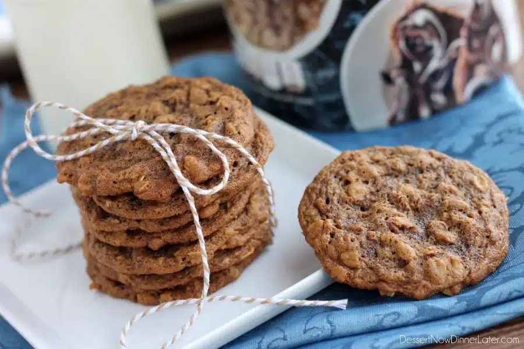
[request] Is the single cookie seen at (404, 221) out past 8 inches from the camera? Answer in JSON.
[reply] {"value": true}
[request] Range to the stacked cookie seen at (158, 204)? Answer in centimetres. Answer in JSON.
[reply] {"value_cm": 30.1}
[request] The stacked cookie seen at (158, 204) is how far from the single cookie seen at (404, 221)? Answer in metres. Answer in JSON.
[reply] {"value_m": 0.085}
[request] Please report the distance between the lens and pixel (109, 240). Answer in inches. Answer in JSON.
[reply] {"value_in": 12.3}
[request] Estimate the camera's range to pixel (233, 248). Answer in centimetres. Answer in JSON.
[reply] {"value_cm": 32.5}
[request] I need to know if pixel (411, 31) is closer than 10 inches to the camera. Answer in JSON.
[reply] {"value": false}
